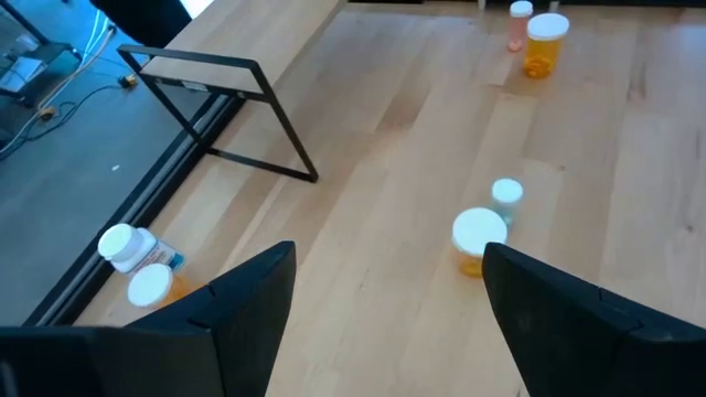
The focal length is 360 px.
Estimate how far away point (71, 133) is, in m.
2.25
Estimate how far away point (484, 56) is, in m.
0.52
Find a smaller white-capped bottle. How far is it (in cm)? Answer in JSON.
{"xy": [509, 191], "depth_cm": 32.7}
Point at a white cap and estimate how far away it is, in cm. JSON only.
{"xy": [547, 25], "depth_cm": 42.6}
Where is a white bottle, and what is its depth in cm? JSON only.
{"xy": [130, 248], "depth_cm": 37.9}
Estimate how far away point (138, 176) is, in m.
1.87
